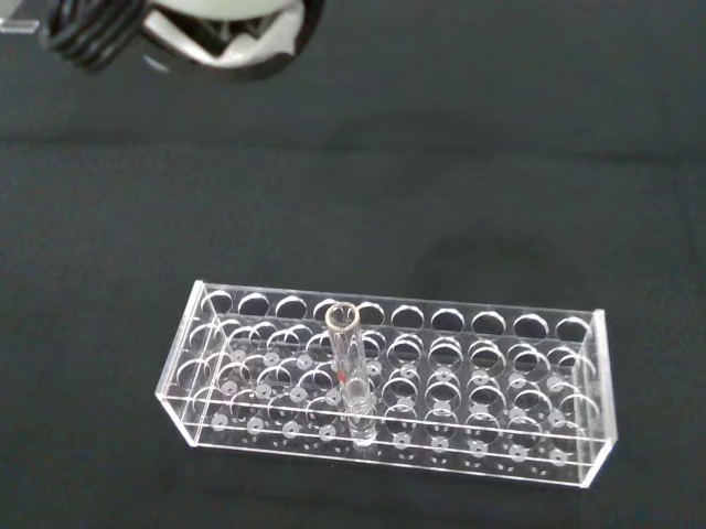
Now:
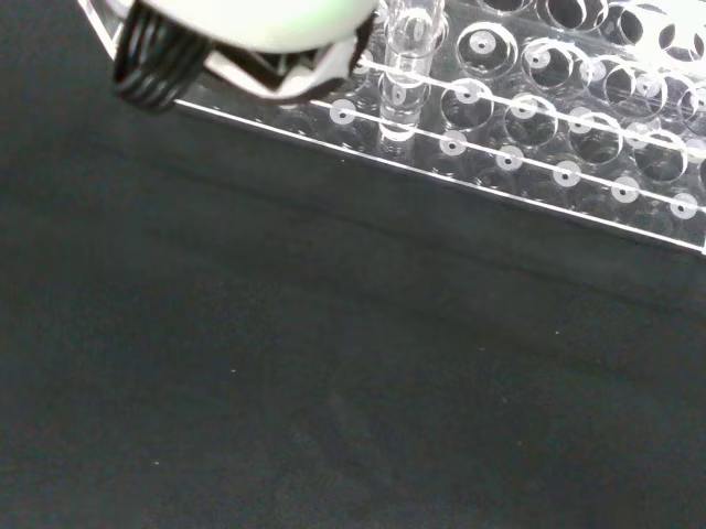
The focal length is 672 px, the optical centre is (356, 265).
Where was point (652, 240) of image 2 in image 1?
[545, 485]
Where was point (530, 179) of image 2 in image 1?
[455, 458]
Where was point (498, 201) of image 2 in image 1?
[439, 475]
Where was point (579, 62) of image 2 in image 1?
[460, 385]
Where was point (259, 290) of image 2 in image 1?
out of view
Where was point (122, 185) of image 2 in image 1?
[191, 512]
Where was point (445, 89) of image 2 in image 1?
[386, 413]
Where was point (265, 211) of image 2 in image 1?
[286, 511]
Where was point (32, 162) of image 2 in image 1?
[131, 507]
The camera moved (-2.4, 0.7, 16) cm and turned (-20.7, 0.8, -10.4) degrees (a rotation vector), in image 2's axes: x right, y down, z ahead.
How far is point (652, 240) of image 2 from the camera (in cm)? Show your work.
Match in image 1: (545, 485)
Lens distortion: small
Without the rotation = (545, 485) rotated by (20.7, -0.8, 10.4) degrees = (506, 263)
Parallax in x = 506 − 652 = -146 px
Pixels from centre = 506 − 356 = 150 px
Depth = (focal length × move right − pixels from centre × move ahead) ÷ parallax = (672 × (-2.4) − 150 × 16) ÷ (-146) = (-1612.8 − 2400) ÷ (-146) = -4012.8 ÷ (-146) = 27.5 cm
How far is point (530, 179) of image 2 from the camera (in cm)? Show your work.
Match in image 1: (455, 458)
Lens distortion: small
Without the rotation = (455, 458) rotated by (20.7, -0.8, 10.4) degrees = (428, 224)
Parallax in x = 428 − 530 = -102 px
Pixels from centre = 428 − 356 = 72 px
Depth = (focal length × move right − pixels from centre × move ahead) ÷ parallax = (672 × (-2.4) − 72 × 16) ÷ (-102) = (-1612.8 − 1152) ÷ (-102) = -2764.8 ÷ (-102) = 27.1 cm
